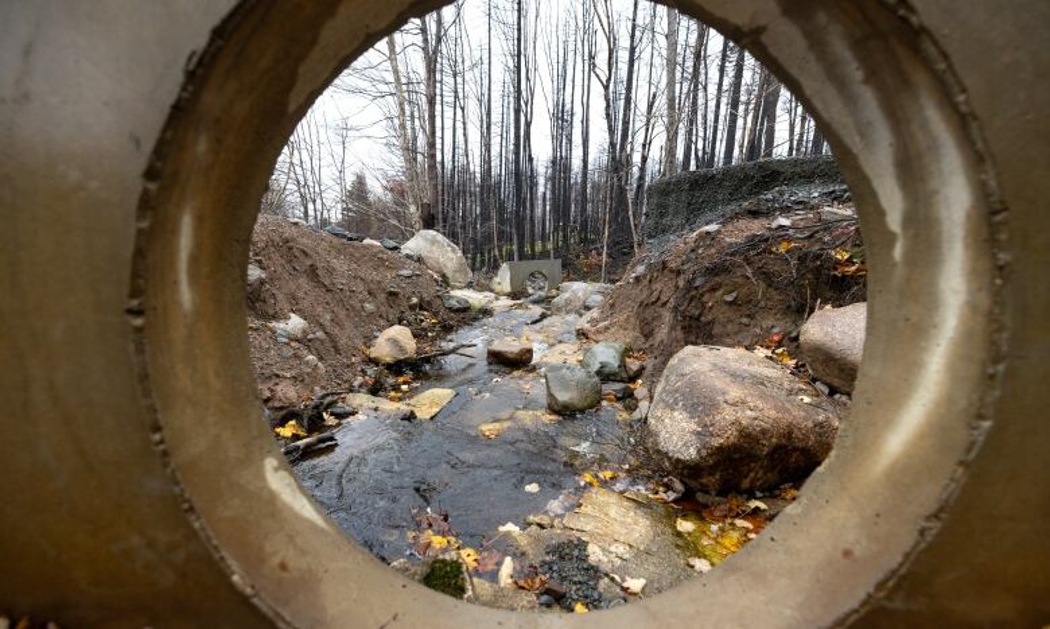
Q: So how much further back is the gray rock at column 737, row 420 than the point at column 932, row 419, then? Use mm. A rough figure will do.
A: The gap is 950 millimetres.
Q: Tell me how far into the scene the point at column 1021, row 499 sits, measured from the camera. Use mm. A rough figure will do.
A: The depth is 1185 millimetres.
Q: Calculate the distance from the point at column 1021, row 499 to the gray rock at column 737, row 420. Use mm. A rough figure will do.
A: I get 1021 millimetres.
Q: Depth reading at the point at column 97, row 194? Use mm. A rough figure will do.
A: Around 1132 millimetres.
Q: Is the point at column 977, row 341 more than 500 millimetres from where the picture was taken? (yes/no)
A: yes
Q: distance from the point at column 97, row 194 to the point at column 977, row 341? Use mm. A rough figure will do.
A: Best guess: 1883 millimetres.
